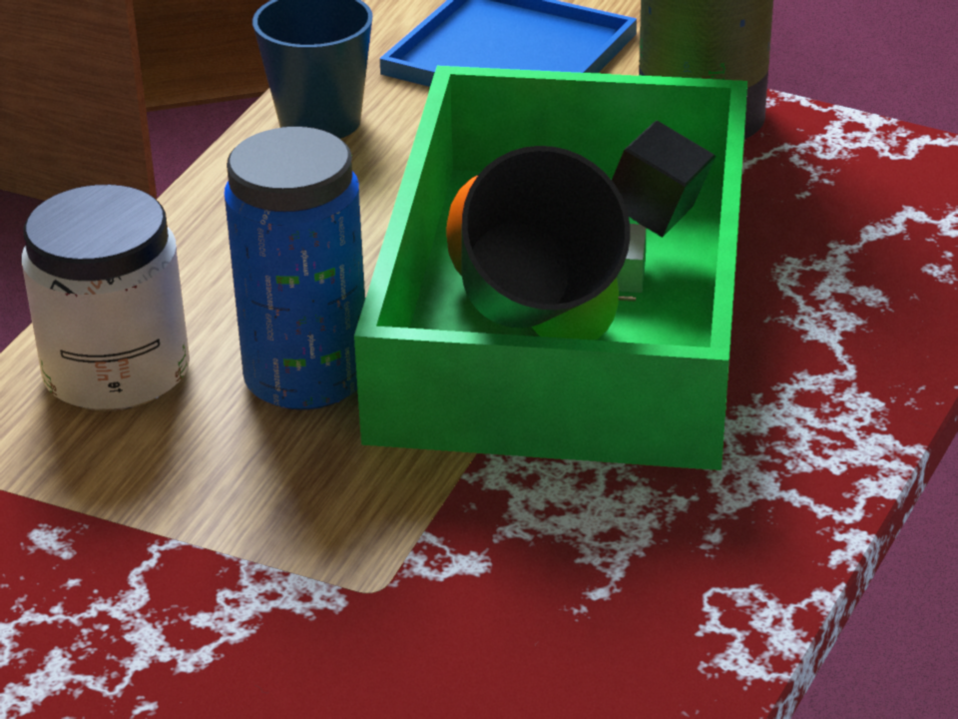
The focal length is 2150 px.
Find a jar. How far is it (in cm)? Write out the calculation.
Pixel: (105, 298)
Edges: (90, 185), (118, 409)
Span in the image = sqrt((118 - 90)**2 + (409 - 185)**2) = 226 px
Real span ~ 12.8 cm
Distance = focal length * real span / span in the image = 2150 * 12.8 / 226 = 121.8 cm
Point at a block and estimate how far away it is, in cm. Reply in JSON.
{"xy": [661, 177], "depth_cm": 127.8}
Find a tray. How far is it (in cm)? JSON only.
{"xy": [509, 38], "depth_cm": 157.2}
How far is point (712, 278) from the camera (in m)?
1.320
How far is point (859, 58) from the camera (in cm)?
297.1
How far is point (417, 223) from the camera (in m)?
1.286
